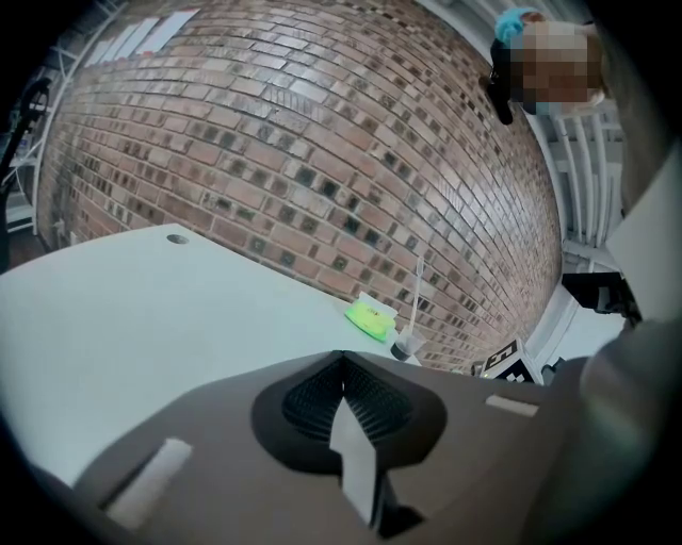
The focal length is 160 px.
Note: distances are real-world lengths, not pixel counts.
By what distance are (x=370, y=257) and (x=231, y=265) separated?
0.403m

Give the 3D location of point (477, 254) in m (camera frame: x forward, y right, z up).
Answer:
(0.618, 0.652, 0.078)

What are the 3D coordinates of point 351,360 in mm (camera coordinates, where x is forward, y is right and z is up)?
(93, 7, -56)

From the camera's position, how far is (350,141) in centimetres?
38.9

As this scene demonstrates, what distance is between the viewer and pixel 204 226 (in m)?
0.385

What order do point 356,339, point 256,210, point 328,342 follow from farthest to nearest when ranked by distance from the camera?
1. point 256,210
2. point 356,339
3. point 328,342

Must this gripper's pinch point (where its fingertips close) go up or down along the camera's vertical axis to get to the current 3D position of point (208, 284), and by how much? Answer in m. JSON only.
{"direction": "up", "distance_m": 0.029}

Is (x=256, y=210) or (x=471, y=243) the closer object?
(x=256, y=210)

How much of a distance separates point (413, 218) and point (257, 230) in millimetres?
499

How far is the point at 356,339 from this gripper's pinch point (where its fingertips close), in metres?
0.272

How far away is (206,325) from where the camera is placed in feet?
0.588

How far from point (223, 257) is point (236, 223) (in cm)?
11.2

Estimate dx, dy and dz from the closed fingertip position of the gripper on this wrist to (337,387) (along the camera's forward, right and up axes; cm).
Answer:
(-1.4, -1.0, -2.6)

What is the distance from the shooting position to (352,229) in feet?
1.568

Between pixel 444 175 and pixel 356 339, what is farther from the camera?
pixel 444 175

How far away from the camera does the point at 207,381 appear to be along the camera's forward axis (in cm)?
12.1

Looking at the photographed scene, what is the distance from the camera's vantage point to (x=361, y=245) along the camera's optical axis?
19.72 inches

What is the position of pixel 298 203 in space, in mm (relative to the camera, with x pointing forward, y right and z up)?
(425, -115, 191)

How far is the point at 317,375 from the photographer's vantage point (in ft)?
0.246

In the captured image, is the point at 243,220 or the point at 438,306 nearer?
the point at 243,220

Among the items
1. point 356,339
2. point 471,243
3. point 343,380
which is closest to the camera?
point 343,380

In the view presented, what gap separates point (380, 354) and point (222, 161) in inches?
26.11

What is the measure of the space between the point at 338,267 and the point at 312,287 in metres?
0.104

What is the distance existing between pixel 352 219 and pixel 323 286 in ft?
0.762

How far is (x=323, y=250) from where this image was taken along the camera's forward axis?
484mm

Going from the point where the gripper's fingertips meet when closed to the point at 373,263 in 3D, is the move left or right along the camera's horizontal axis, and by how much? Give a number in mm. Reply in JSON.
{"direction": "right", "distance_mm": 105}

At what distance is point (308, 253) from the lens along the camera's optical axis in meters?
0.478
